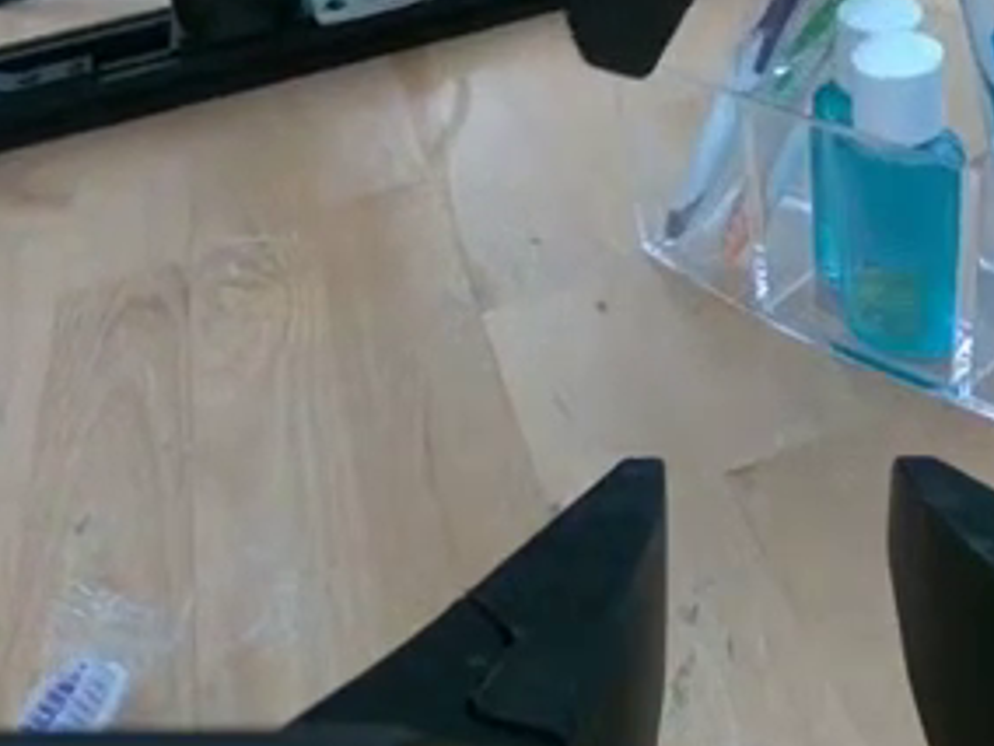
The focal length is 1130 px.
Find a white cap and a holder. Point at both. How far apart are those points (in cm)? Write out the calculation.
White cap: at (890, 71), depth ≈ 27.1 cm
Holder: at (743, 246), depth ≈ 35.9 cm
Gap across the image ≈ 4.7 cm
Depth gap = 35.9 − 27.1 = 8.8 cm
Straight-line distance = √(gap across the image² + depth gap²) = √(4.7² + 8.8²) = 10.0 cm
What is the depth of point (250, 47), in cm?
50.8
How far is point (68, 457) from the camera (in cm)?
34.1
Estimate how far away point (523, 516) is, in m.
0.302
